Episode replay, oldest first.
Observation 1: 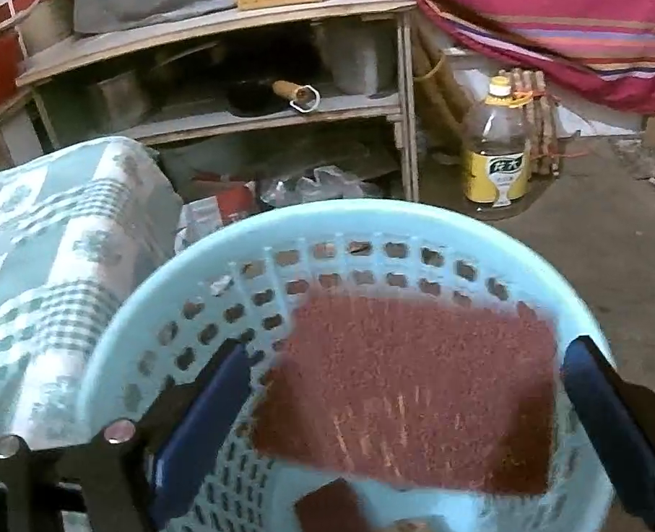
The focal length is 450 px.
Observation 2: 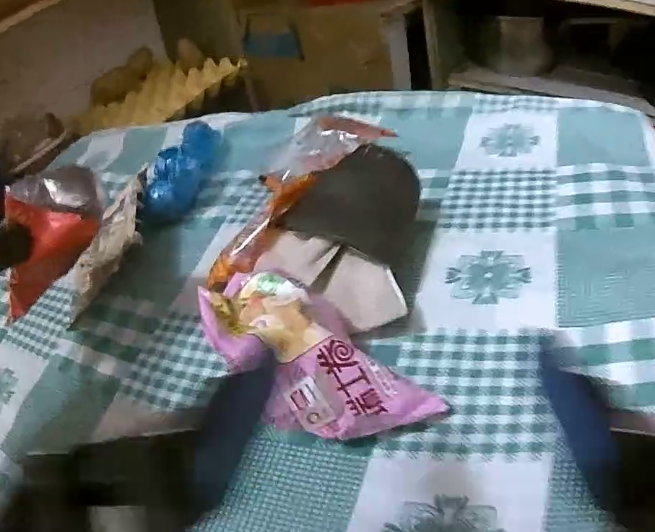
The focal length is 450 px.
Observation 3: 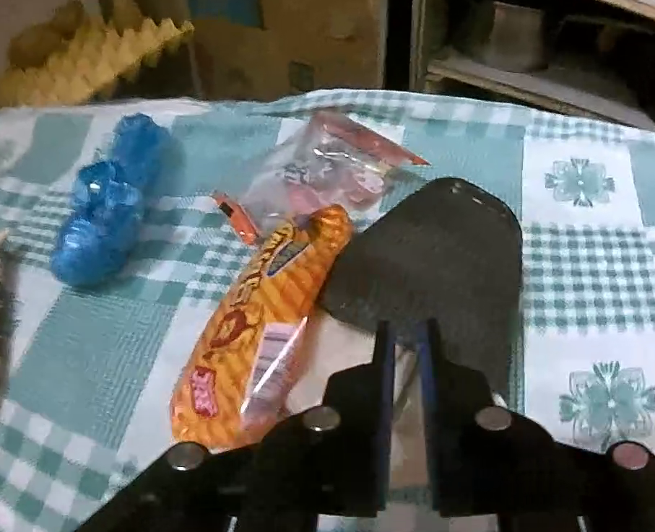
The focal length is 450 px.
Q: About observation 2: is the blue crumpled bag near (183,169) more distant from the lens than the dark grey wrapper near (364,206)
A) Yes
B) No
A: A
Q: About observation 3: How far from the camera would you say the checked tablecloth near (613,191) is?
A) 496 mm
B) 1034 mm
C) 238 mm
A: C
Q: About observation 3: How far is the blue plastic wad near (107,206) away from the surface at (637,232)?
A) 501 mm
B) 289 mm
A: B
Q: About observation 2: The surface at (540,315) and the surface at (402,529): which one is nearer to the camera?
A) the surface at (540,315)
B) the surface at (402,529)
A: B
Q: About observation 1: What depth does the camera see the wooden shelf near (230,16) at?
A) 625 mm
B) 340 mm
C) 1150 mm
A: A
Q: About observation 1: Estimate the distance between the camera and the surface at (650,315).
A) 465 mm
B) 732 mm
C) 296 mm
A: B
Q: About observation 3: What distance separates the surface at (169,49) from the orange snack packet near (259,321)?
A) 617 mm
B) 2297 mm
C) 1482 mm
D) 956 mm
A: A
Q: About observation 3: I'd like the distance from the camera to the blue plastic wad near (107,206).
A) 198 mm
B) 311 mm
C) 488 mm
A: A
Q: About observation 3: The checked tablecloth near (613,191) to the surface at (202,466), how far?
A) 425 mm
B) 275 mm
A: B
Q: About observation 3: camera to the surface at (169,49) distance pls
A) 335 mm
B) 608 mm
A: B
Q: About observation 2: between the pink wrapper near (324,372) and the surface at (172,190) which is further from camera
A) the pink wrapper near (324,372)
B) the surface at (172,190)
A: B
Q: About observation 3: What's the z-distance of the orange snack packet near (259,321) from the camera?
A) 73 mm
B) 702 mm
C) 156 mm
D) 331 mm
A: C
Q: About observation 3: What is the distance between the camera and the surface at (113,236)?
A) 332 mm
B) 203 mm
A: B
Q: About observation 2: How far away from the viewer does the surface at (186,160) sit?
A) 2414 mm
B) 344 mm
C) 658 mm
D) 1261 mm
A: B
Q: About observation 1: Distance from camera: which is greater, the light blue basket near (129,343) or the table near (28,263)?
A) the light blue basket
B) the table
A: B
